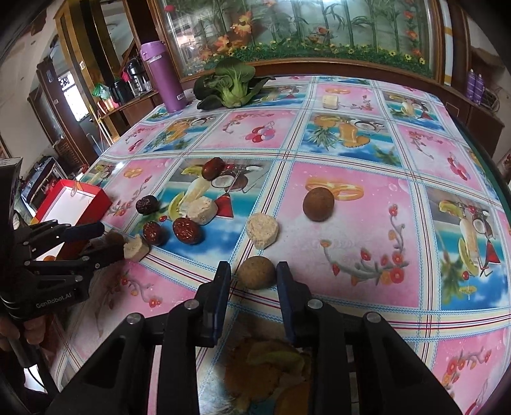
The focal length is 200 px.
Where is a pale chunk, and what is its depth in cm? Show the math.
Location: (261, 226)
Edges: (253, 214), (271, 243)
Span in the image = sqrt((271 - 253)**2 + (243 - 214)**2) = 34 px
Real span ~ 2.5 cm
Depth = focal length * real span / span in the image = 200 * 2.5 / 34 = 14.7 cm
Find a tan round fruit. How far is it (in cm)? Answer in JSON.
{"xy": [256, 273], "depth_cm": 11.4}
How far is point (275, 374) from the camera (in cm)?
8.6
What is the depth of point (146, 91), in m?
1.231
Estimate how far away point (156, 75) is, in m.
0.360
